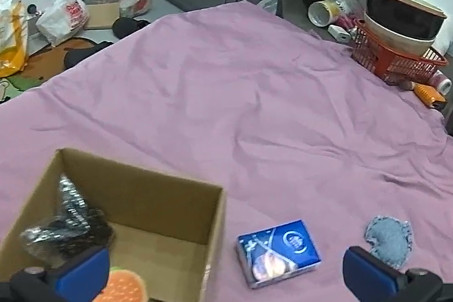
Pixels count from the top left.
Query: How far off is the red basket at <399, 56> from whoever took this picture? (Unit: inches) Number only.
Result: 22.7
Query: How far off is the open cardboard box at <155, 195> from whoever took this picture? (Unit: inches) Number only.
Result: 12.1
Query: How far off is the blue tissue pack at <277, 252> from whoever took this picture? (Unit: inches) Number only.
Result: 13.2
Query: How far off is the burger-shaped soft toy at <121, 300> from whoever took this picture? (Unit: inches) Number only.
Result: 10.7
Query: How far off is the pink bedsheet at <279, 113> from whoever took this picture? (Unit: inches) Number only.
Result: 19.6
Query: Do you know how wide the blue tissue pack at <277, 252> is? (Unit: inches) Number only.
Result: 2.1
